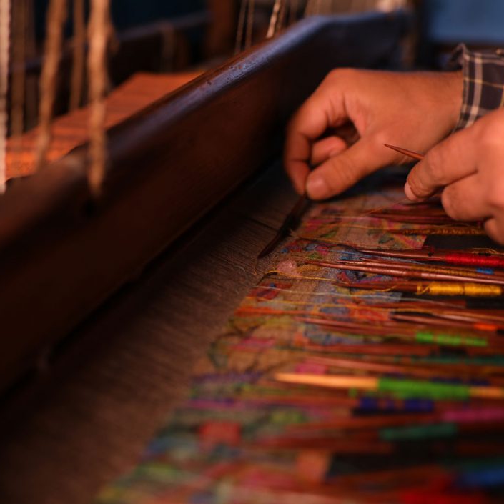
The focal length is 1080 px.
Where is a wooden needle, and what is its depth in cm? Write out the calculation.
Position in the image: (287, 225)
Opposite edges: (261, 258), (308, 198)
Span in the image = √((308 - 261)² + (258 - 198)²) = 76 px
Actual span ≈ 5.0 cm
Depth = focal length × actual span / span in the image = 1080 × 5.0 / 76 = 71.1 cm
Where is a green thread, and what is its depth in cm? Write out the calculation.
Position in the image: (423, 389)
Opposite edges: (377, 385), (468, 393)
Span in the image = √((468 - 377)² + (393 - 385)²) = 91 px
Actual span ≈ 4.3 cm
Depth = focal length × actual span / span in the image = 1080 × 4.3 / 91 = 51.0 cm
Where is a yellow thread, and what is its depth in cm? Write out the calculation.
Position in the image: (459, 289)
Opposite edges: (416, 289), (503, 291)
Span in the image = √((503 - 416)² + (291 - 289)²) = 87 px
Actual span ≈ 4.9 cm
Depth = focal length × actual span / span in the image = 1080 × 4.9 / 87 = 60.8 cm
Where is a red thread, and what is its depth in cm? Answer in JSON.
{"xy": [479, 260], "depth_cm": 63.7}
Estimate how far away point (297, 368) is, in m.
0.531
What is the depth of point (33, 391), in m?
0.500
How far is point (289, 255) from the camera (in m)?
0.654
